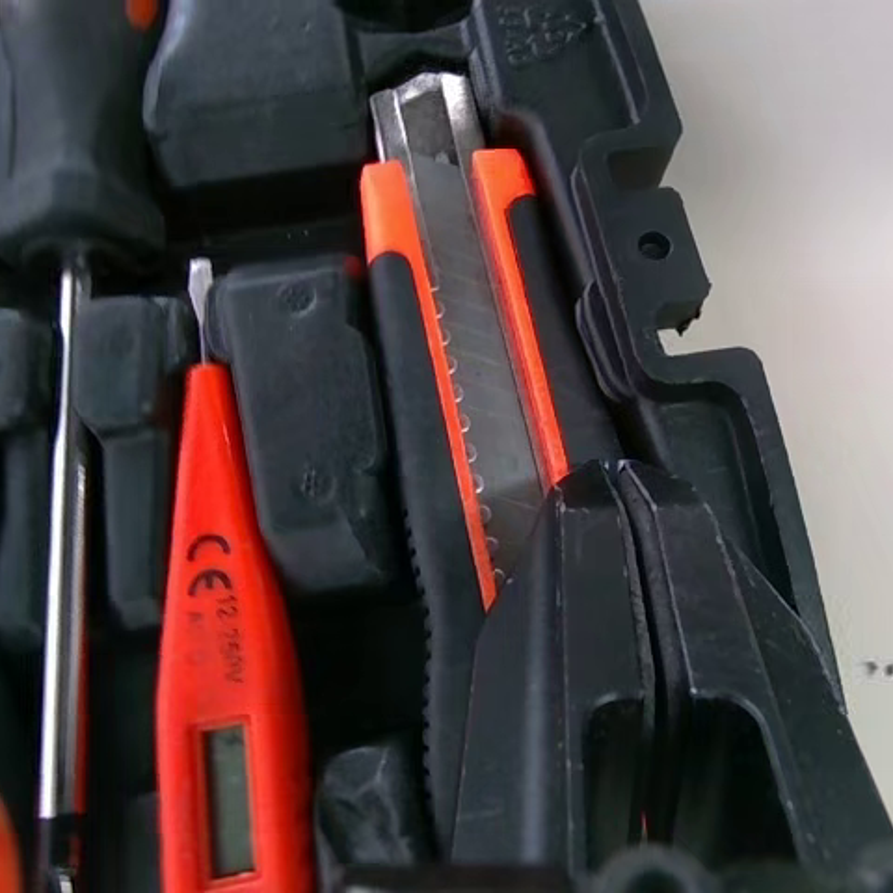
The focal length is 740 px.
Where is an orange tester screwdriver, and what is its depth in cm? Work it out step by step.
Location: (220, 650)
Opposite edges: (162, 632), (289, 626)
Size in pixels = sqrt((289 - 162)^2 + (632 - 626)^2) = 127 px
Actual size ≈ 1.6 cm
Distance = focal length * actual size / size in pixels = 740 * 1.6 / 127 = 9.3 cm
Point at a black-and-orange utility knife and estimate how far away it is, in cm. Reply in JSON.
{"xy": [456, 373], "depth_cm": 10.8}
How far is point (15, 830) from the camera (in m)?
0.091
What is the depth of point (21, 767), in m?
0.094
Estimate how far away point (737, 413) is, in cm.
10.2
